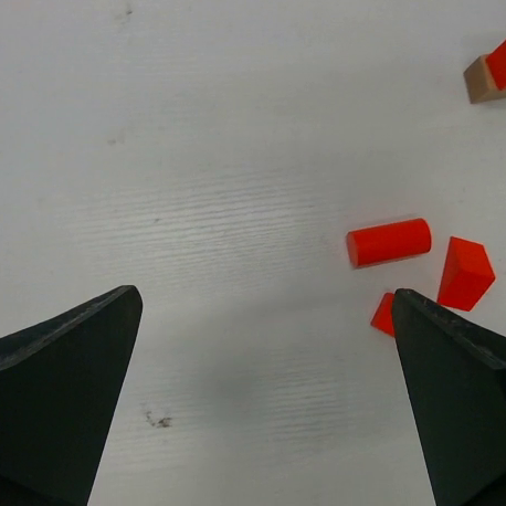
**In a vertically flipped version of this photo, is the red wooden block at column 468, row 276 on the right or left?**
right

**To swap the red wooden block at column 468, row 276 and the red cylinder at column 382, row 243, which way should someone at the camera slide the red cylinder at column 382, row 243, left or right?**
right

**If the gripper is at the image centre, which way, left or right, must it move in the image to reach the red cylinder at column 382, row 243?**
right

